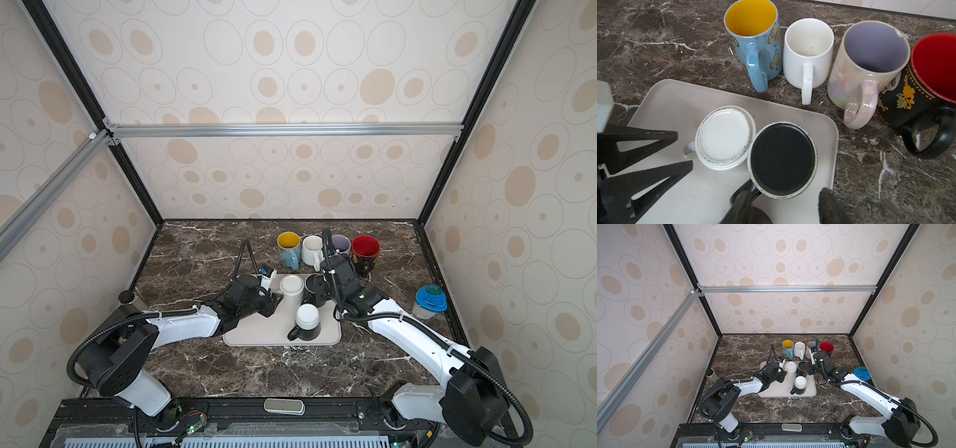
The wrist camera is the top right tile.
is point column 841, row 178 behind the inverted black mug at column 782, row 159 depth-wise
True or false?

True

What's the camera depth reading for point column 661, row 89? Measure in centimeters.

The z-distance from the camera to point column 661, row 89 is 34.8 cm.

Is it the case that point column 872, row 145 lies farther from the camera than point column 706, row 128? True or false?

True

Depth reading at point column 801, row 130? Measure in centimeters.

From the lens, point column 801, row 130 is about 18.6 cm away.

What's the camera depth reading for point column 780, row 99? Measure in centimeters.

From where the picture was taken, point column 780, row 99 is about 31.6 cm away.

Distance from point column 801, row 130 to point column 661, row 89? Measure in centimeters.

Point column 661, row 89 and point column 801, row 130 sit about 32.2 cm from each other.

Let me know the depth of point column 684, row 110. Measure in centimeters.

Point column 684, row 110 lies at roughly 32.5 cm from the camera.

